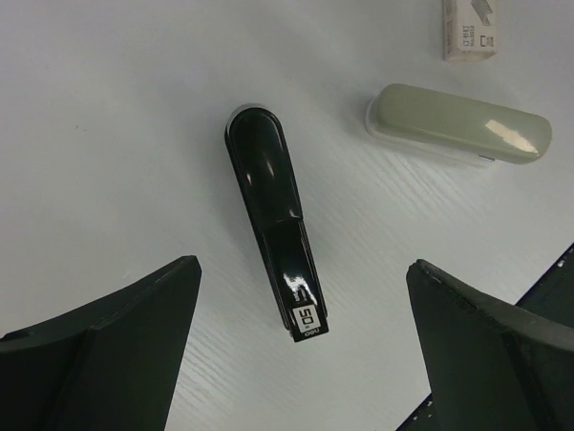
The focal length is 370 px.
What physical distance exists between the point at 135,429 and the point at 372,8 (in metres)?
0.268

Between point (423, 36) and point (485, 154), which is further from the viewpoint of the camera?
point (423, 36)

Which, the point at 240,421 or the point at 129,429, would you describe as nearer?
the point at 129,429

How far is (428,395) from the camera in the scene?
280 mm

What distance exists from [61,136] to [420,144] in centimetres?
23.9

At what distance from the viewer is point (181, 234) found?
253 mm

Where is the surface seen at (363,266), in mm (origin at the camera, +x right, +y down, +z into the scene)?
(55, 36, 266)

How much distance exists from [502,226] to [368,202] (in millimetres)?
107

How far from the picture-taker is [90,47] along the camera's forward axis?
0.239m

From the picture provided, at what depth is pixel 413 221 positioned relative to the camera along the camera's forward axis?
0.875 feet

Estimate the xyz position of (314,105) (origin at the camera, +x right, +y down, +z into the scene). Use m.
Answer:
(0.019, -0.074, 0.254)

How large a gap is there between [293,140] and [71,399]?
0.682 feet

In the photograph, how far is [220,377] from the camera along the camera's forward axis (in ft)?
0.866

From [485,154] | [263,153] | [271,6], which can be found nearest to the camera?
[263,153]

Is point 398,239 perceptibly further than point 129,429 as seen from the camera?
Yes

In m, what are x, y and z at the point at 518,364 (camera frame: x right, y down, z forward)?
(0.045, 0.029, 0.070)

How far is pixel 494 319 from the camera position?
0.276 feet

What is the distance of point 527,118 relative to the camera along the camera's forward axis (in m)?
0.214

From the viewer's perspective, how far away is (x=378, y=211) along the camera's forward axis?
0.264m

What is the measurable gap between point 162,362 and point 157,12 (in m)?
0.220

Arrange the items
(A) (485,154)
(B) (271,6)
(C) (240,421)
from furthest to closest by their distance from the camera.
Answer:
1. (C) (240,421)
2. (B) (271,6)
3. (A) (485,154)

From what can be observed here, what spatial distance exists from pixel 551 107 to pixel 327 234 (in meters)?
0.192

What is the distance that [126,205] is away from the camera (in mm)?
249
